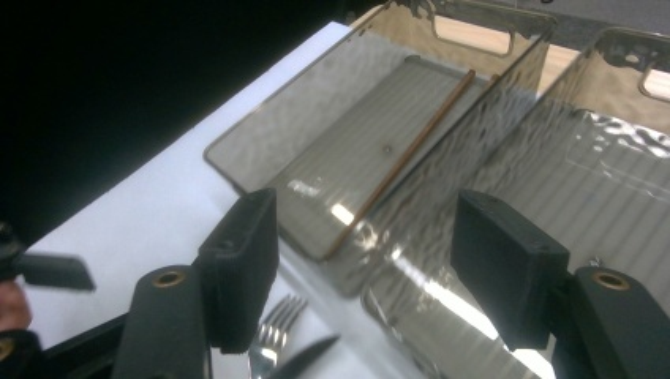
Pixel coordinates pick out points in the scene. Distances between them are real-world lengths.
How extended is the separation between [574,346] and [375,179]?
253 mm

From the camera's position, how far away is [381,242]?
0.237m

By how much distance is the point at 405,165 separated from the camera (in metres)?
0.313

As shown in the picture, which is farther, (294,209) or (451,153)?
(294,209)

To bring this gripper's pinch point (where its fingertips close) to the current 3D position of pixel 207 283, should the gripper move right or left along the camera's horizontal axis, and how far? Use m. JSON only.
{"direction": "left", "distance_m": 0.033}

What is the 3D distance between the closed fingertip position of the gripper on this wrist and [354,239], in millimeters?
94

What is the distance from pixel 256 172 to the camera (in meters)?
0.331

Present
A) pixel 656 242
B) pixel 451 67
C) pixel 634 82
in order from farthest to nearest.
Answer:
pixel 451 67, pixel 634 82, pixel 656 242

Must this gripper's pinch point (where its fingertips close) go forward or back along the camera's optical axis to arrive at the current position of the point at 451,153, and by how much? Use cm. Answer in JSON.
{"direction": "forward", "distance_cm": 13.2}

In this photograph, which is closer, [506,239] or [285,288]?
[506,239]

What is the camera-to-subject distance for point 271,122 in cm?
31.5

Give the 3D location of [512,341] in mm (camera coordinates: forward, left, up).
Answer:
(75, -39, -33)

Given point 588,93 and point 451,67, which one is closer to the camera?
point 588,93

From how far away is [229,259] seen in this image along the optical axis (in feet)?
0.216

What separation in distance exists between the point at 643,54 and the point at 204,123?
1.408 feet

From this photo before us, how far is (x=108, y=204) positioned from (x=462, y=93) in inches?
16.06

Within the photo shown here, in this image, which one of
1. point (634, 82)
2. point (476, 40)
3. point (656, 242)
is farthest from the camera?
point (476, 40)

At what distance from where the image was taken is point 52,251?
370 millimetres

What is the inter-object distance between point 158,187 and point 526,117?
0.364m

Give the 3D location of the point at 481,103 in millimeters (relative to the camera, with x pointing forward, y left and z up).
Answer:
(236, -101, 59)

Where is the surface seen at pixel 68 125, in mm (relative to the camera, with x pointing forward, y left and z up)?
(607, 474, 114)

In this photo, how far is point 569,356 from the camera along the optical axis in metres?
0.064

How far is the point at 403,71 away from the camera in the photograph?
1.278 feet

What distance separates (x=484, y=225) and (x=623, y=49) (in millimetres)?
259

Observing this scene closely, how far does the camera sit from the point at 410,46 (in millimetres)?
393

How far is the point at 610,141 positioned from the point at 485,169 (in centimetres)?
13.7

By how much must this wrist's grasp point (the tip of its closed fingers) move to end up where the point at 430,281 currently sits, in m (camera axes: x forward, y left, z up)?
(0.134, -0.060, -0.060)
